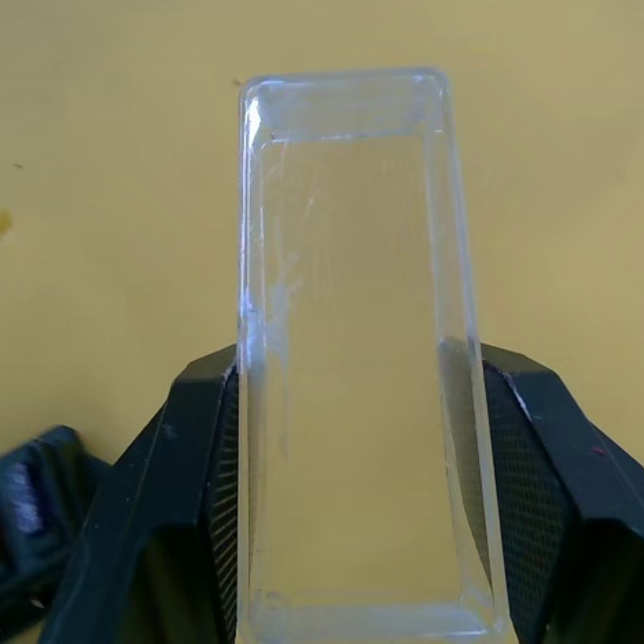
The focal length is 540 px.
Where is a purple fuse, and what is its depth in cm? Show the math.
Location: (19, 482)
Edges: (14, 464), (34, 533)
Size in pixels = √((34 - 14)² + (533 - 464)²) = 72 px
Physical size ≈ 2.1 cm
Depth = focal length · physical size / size in pixels = 540 · 2.1 / 72 = 15.8 cm
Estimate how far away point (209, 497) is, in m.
0.061
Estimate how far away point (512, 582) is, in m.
0.071
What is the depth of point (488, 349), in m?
0.088
